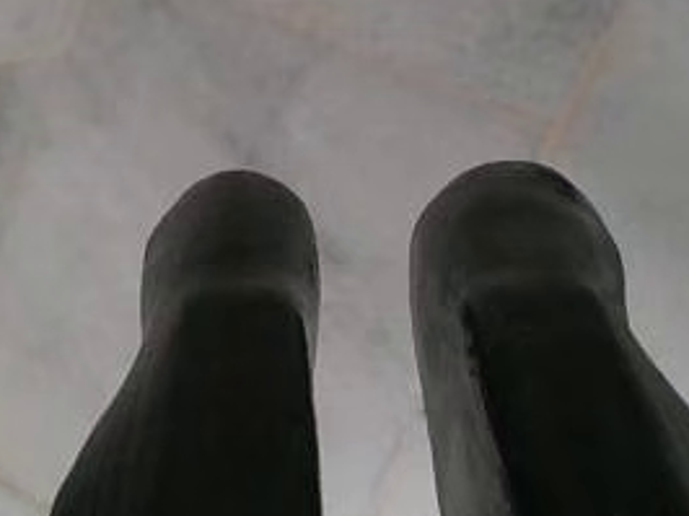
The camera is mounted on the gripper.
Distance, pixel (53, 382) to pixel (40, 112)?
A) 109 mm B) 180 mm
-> B)
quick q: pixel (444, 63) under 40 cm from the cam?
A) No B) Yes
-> A)
